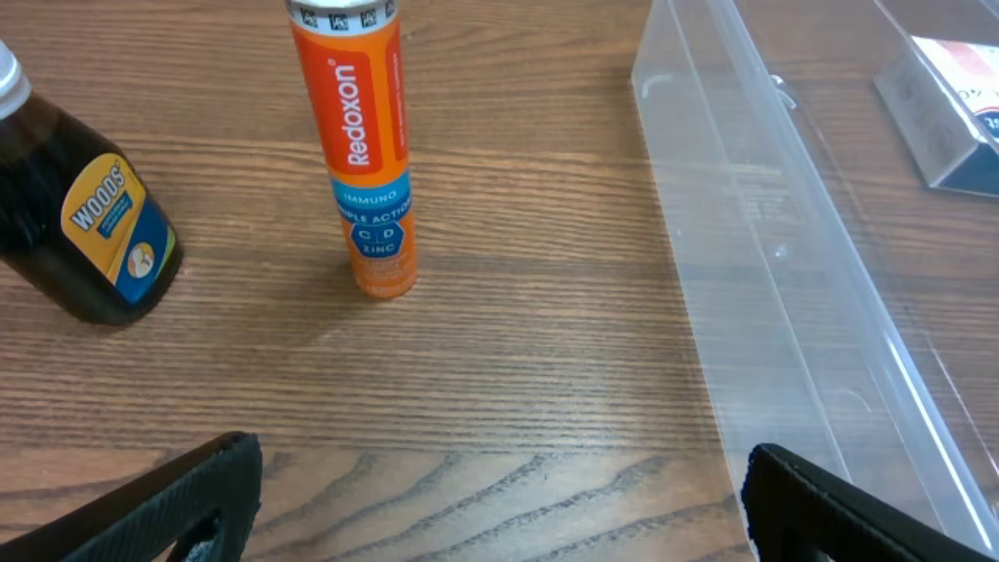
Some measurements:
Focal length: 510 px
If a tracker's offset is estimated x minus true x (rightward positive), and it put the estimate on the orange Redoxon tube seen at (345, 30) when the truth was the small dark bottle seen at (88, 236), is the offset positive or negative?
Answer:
positive
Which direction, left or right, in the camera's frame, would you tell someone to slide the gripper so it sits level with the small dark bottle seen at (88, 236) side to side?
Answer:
left
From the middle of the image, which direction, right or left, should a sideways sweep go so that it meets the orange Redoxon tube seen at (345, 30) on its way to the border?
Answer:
left
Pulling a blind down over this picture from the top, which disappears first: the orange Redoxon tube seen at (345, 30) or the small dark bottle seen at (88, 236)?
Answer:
the orange Redoxon tube
